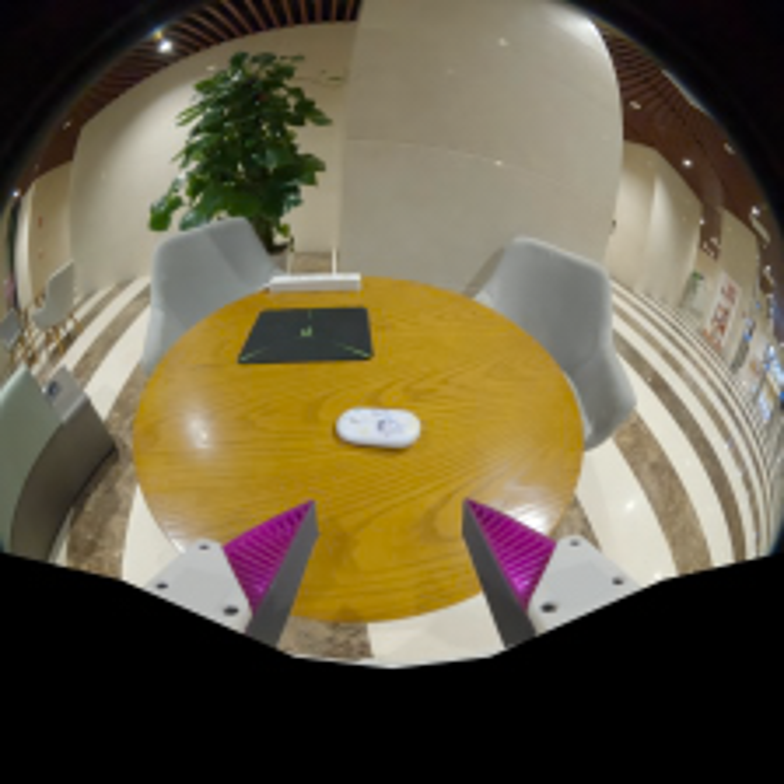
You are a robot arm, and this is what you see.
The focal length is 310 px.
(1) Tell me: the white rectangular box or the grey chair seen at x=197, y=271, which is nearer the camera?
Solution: The white rectangular box.
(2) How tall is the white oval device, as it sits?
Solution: I'd say 2.5 cm.
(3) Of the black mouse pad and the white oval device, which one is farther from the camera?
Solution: The black mouse pad is the farther one.
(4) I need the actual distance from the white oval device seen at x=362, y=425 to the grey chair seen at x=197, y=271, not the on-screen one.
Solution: Around 114.7 cm.
